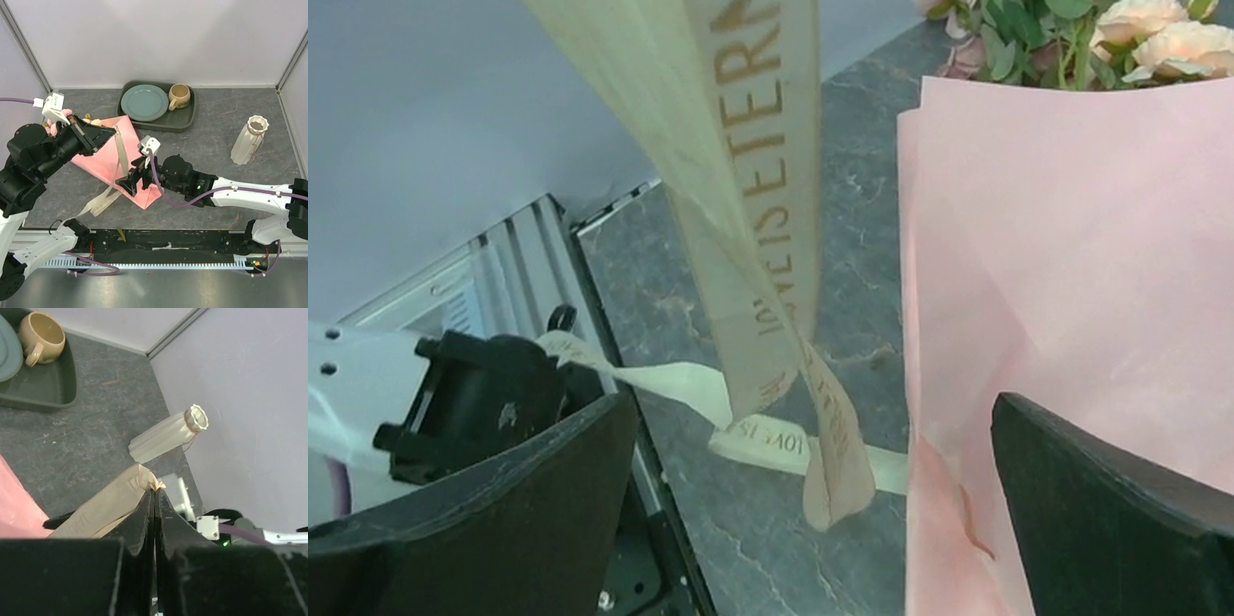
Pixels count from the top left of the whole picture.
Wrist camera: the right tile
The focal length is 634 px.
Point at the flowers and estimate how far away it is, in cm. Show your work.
Pixel: (1067, 7)
Opposite edges: (922, 12), (1213, 12)
Span in the image = 1213 - 922 = 291 px
Actual span: about 22.7 cm
Depth = focal length * actual span / span in the image = 634 * 22.7 / 291 = 49.5 cm
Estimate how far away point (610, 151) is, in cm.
61.4
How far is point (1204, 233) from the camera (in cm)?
27.2
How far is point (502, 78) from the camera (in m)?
0.525
